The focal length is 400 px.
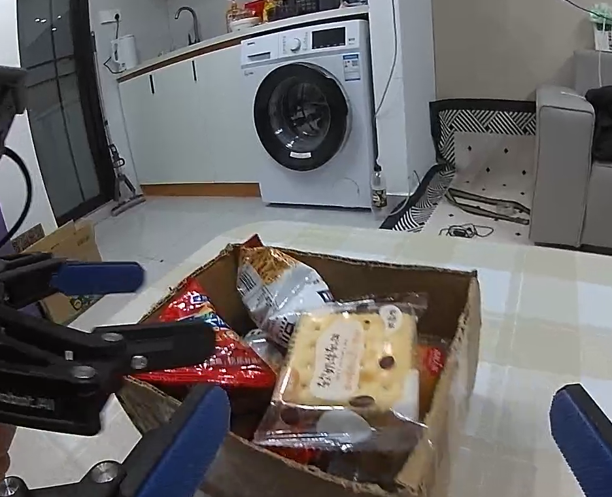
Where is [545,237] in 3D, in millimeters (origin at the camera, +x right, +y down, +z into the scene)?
(999, -59, 1473)

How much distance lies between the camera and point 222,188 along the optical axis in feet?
10.05

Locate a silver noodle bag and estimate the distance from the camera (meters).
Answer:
[272,290], 0.268 meters

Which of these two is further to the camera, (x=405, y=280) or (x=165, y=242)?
(x=165, y=242)

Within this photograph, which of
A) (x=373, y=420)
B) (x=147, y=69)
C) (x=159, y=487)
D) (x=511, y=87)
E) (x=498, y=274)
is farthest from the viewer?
(x=147, y=69)

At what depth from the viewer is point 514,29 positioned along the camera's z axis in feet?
7.31

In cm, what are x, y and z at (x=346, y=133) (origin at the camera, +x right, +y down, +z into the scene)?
(20.2, -62.9, 212.0)

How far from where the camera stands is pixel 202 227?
2.60 metres

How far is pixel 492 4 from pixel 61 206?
3.69m

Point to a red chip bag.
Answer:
(220,340)

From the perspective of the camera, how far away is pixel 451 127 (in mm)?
2650

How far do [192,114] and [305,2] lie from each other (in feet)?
3.81

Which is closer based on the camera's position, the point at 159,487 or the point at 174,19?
the point at 159,487

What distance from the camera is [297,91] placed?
7.568 feet

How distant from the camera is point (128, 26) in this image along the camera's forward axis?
10.279 ft

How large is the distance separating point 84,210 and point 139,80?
1199 mm

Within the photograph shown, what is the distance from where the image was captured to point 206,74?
2646mm

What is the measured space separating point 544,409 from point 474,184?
2479 millimetres

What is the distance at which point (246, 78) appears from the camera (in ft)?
7.75

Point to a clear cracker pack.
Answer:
(351, 360)
